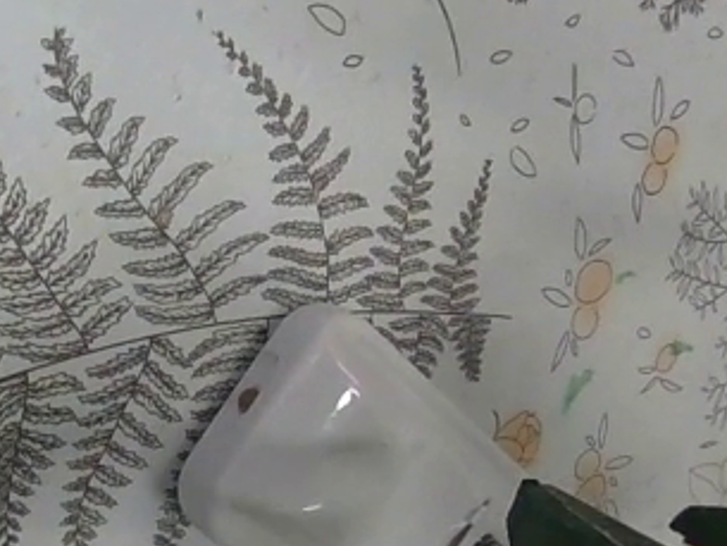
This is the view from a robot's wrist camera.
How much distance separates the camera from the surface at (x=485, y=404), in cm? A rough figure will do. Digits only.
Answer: 22
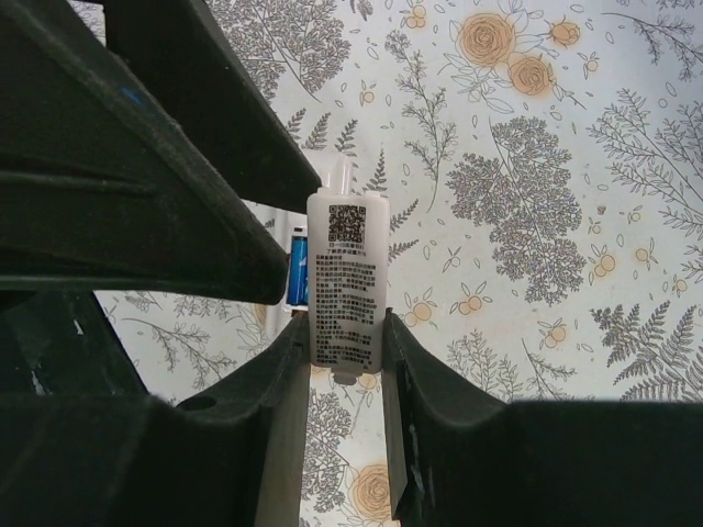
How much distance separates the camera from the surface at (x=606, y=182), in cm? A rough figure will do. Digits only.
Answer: 30
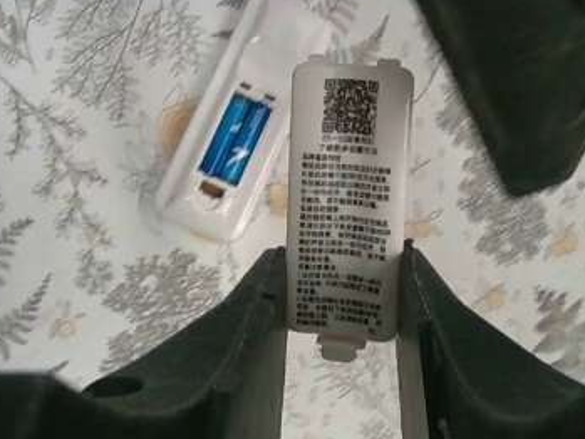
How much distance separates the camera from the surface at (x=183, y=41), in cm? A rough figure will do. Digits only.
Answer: 35
